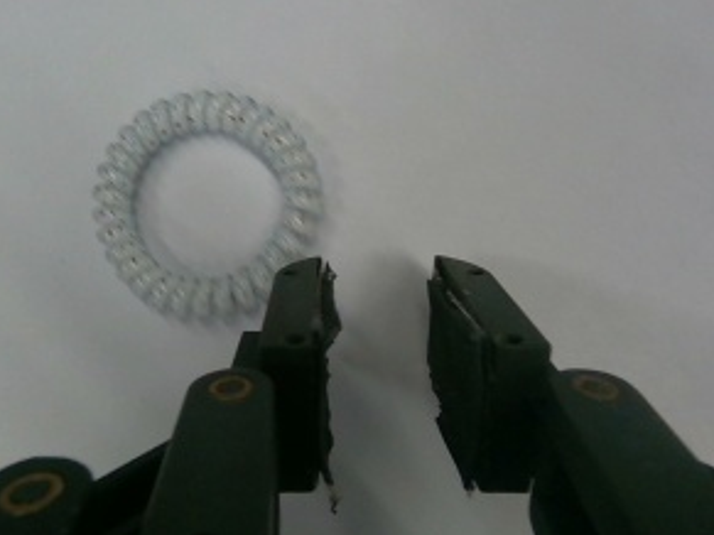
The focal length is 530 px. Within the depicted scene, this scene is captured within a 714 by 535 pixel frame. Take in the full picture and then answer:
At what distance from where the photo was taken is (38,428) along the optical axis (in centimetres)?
12.7

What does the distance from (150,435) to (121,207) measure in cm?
5.6

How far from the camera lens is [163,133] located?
0.130 m

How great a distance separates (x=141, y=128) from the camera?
13.1 centimetres

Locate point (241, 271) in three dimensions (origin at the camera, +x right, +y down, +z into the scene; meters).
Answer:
(-0.028, 0.001, 0.128)

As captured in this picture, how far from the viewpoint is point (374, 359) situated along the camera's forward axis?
12.4 centimetres

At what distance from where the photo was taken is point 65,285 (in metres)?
0.132

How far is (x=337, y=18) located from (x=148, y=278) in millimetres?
78

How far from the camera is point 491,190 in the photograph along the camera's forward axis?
0.410ft

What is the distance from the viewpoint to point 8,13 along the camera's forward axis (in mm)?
136

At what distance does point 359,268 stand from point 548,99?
59 mm

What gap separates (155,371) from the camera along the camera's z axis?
129 mm

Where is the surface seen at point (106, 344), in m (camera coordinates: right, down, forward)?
(-0.063, 0.019, 0.130)

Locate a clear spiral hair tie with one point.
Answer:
(207, 204)
